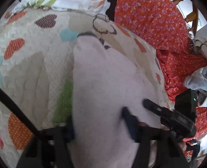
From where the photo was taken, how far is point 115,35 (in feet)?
0.835

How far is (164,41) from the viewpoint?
1.392ft

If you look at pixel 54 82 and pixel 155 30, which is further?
pixel 155 30

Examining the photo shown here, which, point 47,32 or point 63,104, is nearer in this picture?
point 63,104

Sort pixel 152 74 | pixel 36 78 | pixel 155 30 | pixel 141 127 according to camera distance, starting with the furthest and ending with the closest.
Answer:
pixel 155 30, pixel 152 74, pixel 36 78, pixel 141 127

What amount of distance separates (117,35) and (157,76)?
274mm

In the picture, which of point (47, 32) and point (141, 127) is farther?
point (47, 32)

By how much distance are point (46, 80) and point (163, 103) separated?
0.447 metres

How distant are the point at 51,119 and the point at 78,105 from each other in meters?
0.047

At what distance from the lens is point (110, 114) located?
0.115 meters

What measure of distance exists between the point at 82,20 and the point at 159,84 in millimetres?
428

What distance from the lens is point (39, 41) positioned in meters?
0.119

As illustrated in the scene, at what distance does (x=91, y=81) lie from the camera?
119mm

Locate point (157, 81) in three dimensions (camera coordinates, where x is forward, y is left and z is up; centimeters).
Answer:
(33.0, -25.4, 1.2)

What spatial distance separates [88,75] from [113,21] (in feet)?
1.374

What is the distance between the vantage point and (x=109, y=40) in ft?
0.733

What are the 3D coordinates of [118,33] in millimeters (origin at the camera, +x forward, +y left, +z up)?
(276, -61, 201)

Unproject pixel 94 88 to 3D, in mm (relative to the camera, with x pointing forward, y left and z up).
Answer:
(118, 13, -7)

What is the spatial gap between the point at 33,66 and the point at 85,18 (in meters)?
0.235

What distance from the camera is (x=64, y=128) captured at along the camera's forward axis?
0.070m

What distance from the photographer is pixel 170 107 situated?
0.360 m

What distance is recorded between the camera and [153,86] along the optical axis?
0.296m

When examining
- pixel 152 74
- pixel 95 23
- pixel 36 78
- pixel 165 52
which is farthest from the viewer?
pixel 165 52
